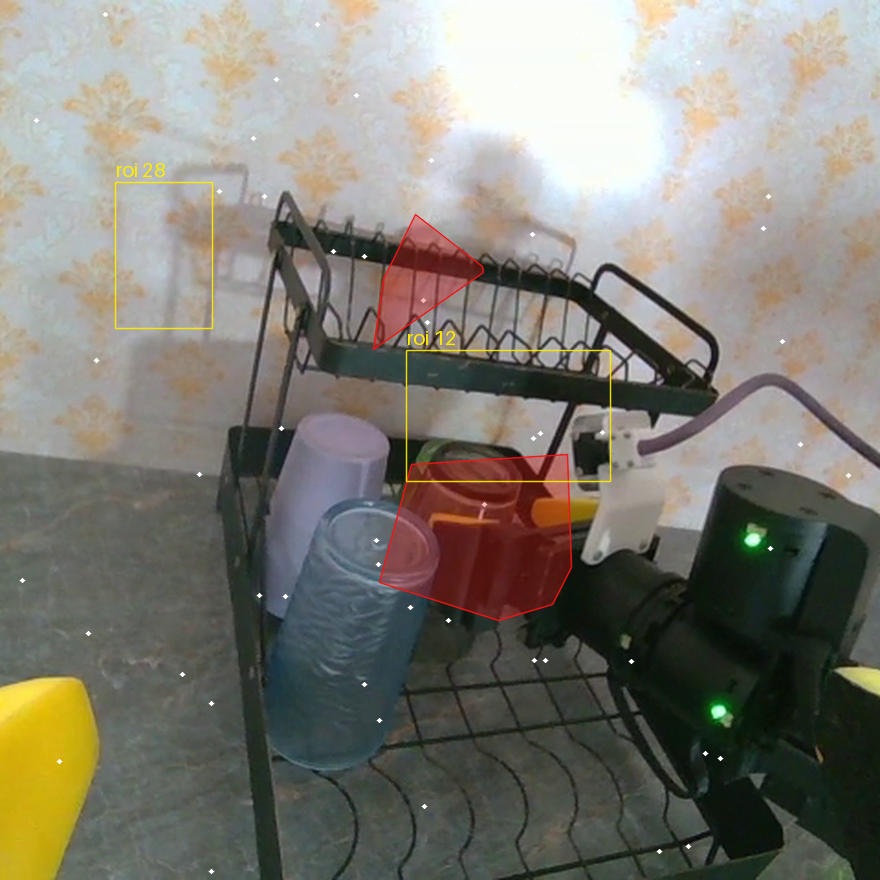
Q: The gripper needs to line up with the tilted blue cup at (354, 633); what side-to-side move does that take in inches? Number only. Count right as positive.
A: -2.2
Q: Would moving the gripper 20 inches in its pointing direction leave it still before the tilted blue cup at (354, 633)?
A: No.
